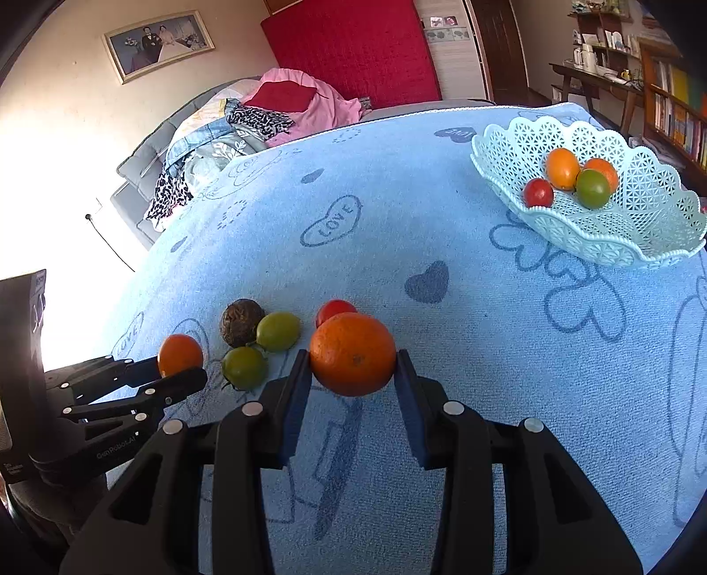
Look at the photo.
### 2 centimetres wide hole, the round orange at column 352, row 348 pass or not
Nope

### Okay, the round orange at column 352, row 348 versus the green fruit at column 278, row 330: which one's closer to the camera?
The round orange

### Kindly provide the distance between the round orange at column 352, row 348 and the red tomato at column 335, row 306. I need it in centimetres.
~6.4 centimetres

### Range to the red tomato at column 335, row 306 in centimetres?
~17.0 centimetres

